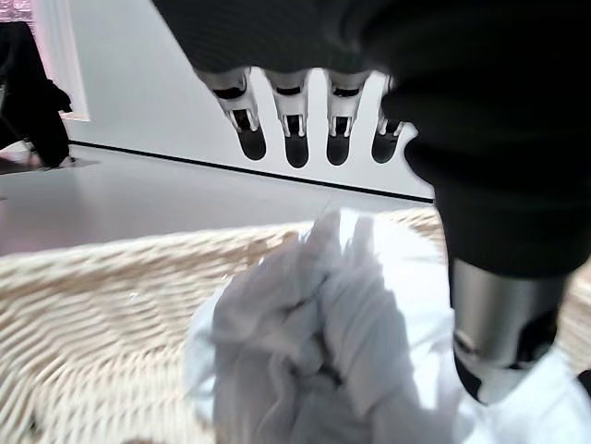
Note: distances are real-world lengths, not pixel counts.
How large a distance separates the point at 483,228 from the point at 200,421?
15.0 cm

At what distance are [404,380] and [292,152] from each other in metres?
0.125

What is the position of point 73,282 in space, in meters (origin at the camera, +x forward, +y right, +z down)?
(0.157, -0.122, 0.024)

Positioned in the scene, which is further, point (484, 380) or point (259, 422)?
point (259, 422)

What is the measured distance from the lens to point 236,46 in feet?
0.244

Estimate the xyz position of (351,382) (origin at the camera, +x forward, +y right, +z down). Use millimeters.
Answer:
(136, 23, 67)

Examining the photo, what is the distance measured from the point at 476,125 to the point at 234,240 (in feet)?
0.526

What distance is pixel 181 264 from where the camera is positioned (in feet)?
0.580

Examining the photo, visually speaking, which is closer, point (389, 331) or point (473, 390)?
point (473, 390)

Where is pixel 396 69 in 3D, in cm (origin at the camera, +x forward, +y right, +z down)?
(5.7, 1.9, -3.3)

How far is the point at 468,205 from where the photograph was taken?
2.37 inches

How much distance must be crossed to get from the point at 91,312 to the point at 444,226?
0.184 m

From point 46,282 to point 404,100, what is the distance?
0.185 metres

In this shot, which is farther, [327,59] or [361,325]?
[361,325]

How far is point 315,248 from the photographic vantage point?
0.555 feet

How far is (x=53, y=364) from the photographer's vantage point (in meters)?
0.152

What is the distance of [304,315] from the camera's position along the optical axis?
154 mm

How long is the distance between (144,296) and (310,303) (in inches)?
3.89

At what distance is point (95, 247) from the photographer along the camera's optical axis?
163 millimetres

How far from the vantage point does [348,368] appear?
5.49 inches

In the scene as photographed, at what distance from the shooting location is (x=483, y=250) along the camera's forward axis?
0.064 meters
